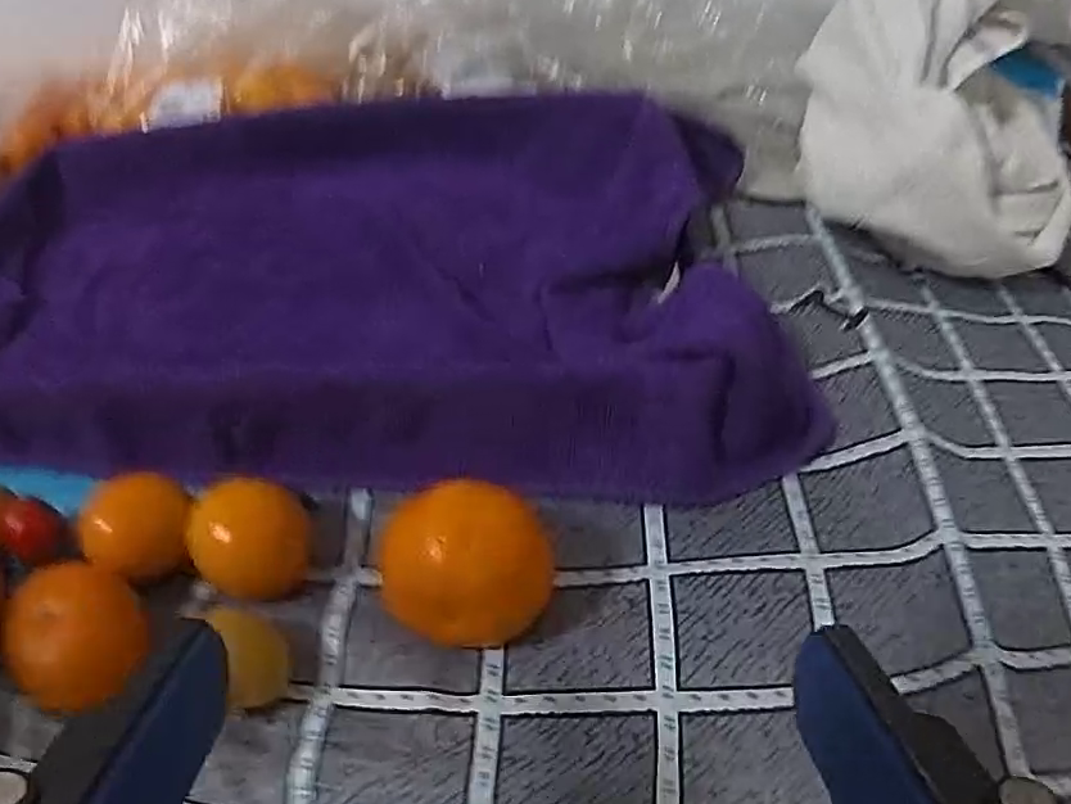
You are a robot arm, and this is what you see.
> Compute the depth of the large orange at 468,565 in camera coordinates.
Around 17.8 cm
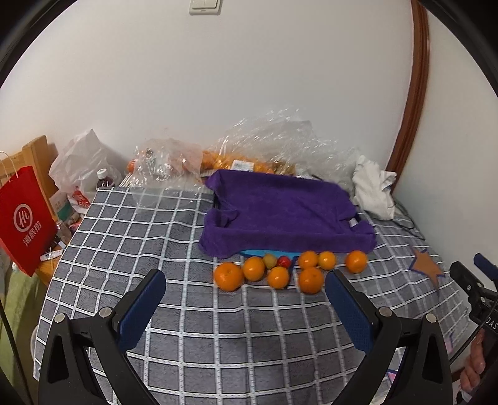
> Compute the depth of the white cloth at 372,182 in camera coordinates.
Around 45.1 cm
